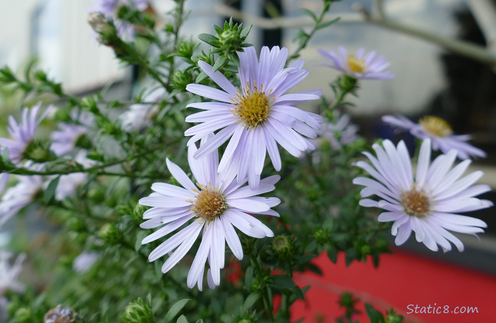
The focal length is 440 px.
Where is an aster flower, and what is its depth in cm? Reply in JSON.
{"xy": [205, 215], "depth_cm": 10.0}
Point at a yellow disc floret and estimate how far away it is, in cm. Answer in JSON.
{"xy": [252, 106], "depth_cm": 9.6}
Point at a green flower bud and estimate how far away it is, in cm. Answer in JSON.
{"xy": [38, 152], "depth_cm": 12.5}
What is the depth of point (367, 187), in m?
0.104
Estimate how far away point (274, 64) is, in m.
0.095
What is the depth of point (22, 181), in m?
0.147
